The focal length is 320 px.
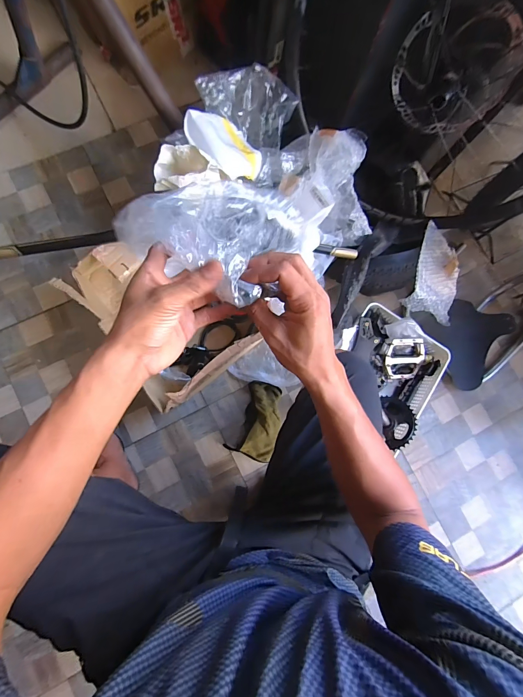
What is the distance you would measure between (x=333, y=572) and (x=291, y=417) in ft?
0.792

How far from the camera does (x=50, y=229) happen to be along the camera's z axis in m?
0.825

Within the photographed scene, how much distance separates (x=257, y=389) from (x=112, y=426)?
509 mm

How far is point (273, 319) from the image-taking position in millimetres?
323

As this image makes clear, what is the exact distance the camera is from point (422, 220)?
77.7 centimetres

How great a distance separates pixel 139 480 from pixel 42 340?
1.427ft

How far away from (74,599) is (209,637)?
0.621ft

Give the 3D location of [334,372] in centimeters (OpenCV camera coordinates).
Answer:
(7.9, 2.6, 34.0)

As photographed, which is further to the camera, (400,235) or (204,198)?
(400,235)

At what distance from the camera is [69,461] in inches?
11.05

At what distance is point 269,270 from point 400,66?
1.937ft

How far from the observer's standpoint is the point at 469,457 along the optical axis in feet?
2.753

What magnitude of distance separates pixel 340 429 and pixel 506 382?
773mm

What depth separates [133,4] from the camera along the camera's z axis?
75.6cm

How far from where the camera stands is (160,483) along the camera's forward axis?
0.766m

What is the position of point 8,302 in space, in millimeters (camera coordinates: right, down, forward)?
(-651, -119, 811)

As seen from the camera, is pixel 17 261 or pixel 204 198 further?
pixel 17 261

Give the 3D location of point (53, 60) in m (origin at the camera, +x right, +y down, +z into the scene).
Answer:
(-0.575, -0.797, 0.875)

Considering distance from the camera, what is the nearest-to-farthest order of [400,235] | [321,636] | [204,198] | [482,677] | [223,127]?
1. [482,677]
2. [321,636]
3. [204,198]
4. [223,127]
5. [400,235]

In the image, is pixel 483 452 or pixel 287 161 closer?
pixel 287 161

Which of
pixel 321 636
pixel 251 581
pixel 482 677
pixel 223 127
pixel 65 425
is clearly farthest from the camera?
pixel 223 127

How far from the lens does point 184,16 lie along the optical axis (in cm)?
86.7

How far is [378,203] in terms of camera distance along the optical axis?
0.812 m
